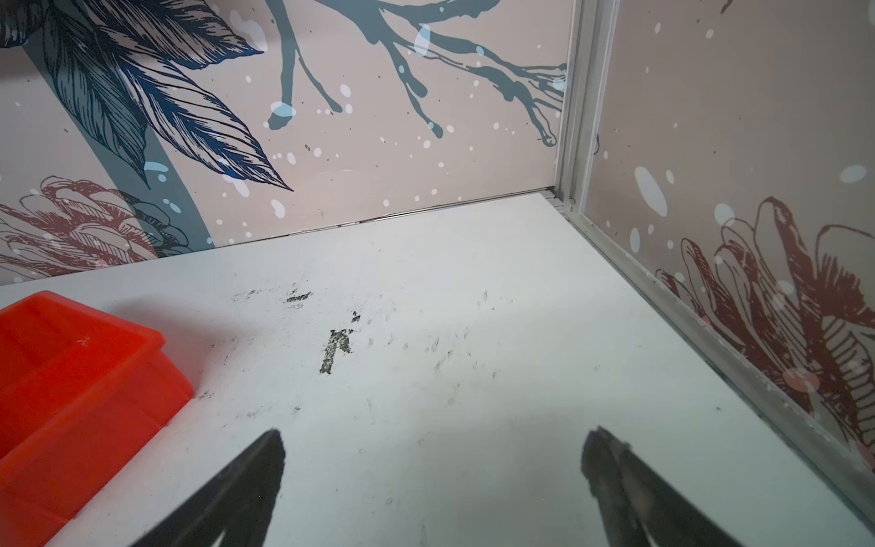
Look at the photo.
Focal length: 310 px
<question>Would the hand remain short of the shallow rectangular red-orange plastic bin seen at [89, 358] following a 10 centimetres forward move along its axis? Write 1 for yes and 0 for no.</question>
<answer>1</answer>
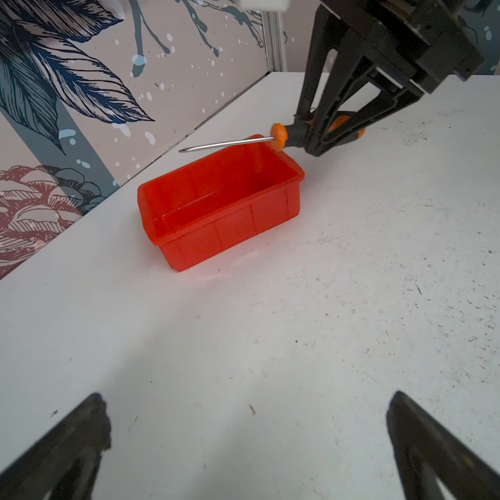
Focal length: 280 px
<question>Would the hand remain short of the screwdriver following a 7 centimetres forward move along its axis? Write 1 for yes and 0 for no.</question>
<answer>1</answer>
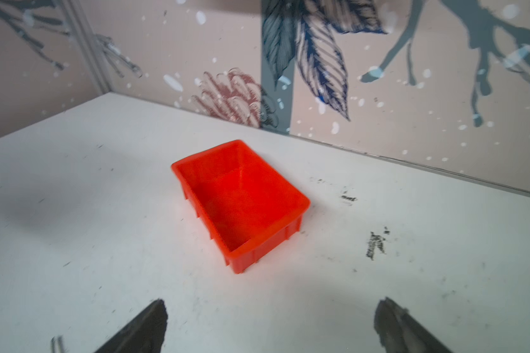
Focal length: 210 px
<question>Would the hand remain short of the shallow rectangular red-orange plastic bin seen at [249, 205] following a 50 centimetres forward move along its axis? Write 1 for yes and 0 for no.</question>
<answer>0</answer>
